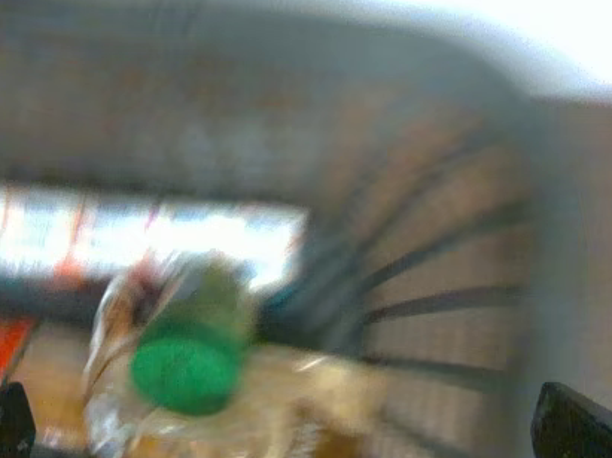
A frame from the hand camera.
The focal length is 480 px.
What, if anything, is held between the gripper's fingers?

Nothing clearly visible

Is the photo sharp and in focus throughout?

No, much of the photo is blurred.

Camera-wise, the surface at (569,320) or the green-capped bottle located at (185,366), which is closer?

It looks like the green-capped bottle located at (185,366) is nearer.

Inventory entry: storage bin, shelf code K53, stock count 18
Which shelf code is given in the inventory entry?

The shelf code is K53.

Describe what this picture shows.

A blurry close-up shows the inside of a dark, slatted basket or bin holding an item with a round green end, some clear and tan wrapping, and a bright white panel, with dark gripper tips at the lower edges.

